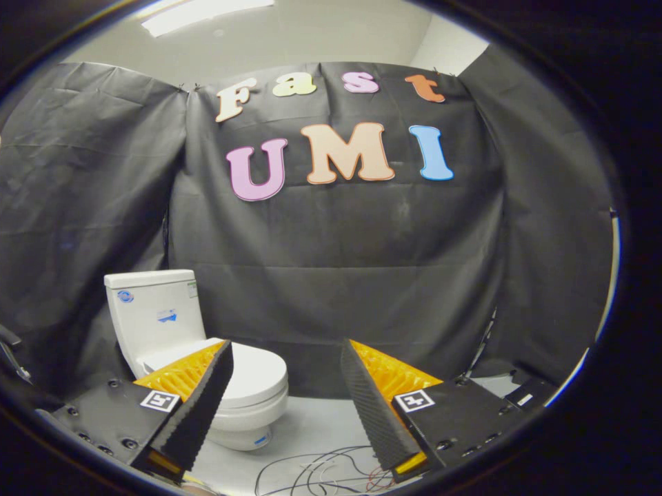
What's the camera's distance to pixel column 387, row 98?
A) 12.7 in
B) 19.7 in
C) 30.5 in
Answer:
C
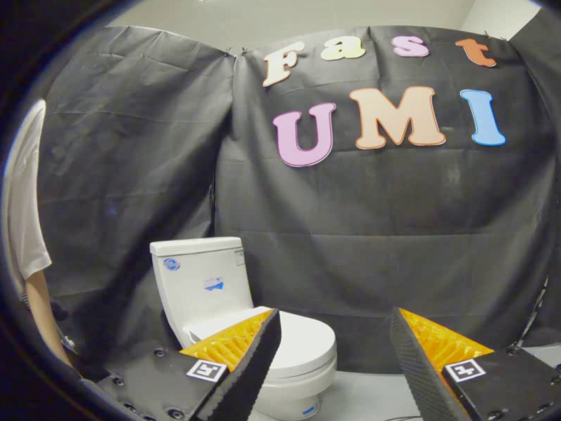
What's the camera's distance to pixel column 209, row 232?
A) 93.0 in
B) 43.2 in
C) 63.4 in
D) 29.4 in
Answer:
B
